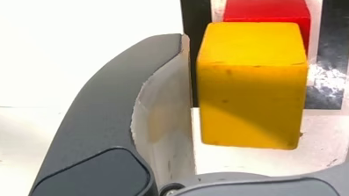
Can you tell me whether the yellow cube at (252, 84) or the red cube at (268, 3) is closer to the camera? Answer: the yellow cube
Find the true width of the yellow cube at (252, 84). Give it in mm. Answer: 40 millimetres
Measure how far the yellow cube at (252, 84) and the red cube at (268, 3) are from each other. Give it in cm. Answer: 6.2 centimetres
